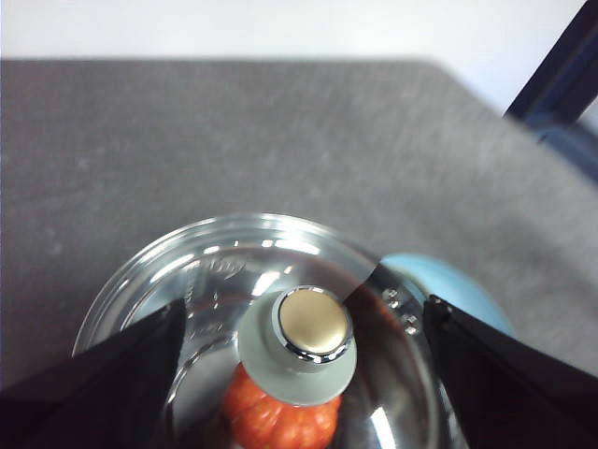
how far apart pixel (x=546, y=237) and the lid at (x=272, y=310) I get 24.2 in.
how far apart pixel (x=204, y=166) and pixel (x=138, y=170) I get 3.2 in.
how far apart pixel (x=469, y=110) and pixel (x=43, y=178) I get 31.8 in.
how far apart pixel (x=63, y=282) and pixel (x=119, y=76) I get 14.1 in.
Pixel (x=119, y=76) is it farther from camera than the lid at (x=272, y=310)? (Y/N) Y
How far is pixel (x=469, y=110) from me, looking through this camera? Looks like 36.2 in.
